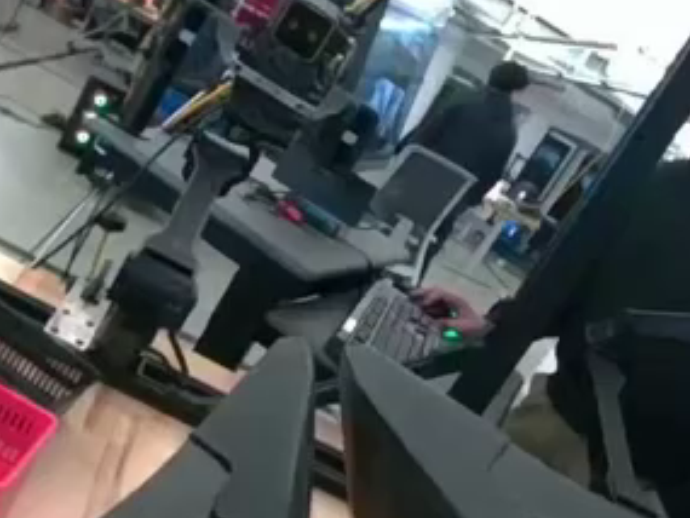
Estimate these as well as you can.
Is the spot at pixel (47, 514) nearer the camera than the spot at pixel (233, 231), or is it the reverse?
The spot at pixel (47, 514)
How far does the camera sit from the spot at pixel (352, 412) (centimeters)?
9.7 cm
Depth estimate for the spot at pixel (558, 15), please. [centimeters]
357.1 cm
quick check: the spot at pixel (323, 306) or the spot at pixel (90, 441) closer to cam?
The spot at pixel (90, 441)
Please tell me the depth of the spot at pixel (335, 340) as seen from the camera. [centimeters]
91.7 cm
